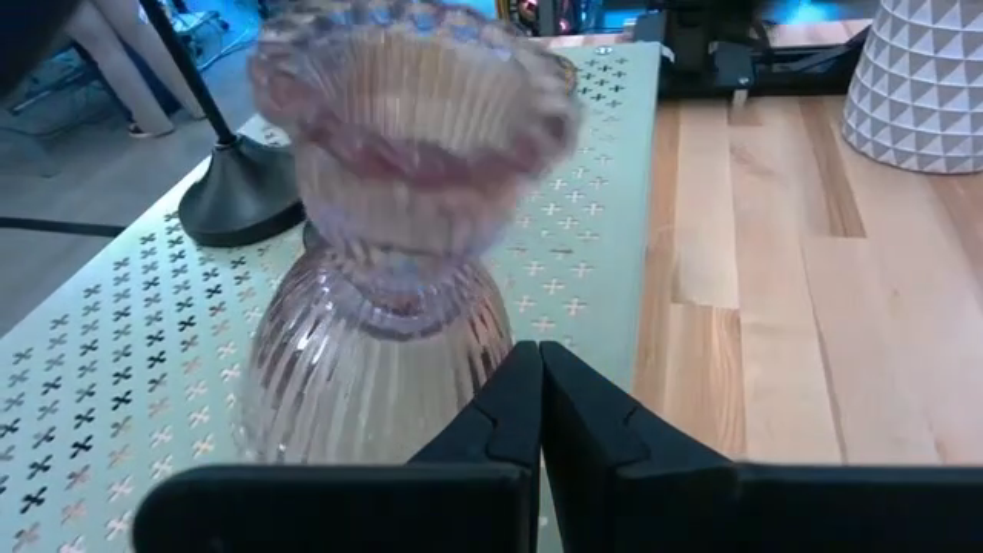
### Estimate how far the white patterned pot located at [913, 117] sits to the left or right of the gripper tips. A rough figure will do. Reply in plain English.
Estimate: 12in right.

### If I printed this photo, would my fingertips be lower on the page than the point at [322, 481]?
No.

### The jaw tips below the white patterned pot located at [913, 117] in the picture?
Yes.

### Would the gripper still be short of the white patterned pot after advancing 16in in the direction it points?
No

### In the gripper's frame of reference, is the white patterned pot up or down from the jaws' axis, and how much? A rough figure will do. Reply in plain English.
Should be 2in up.

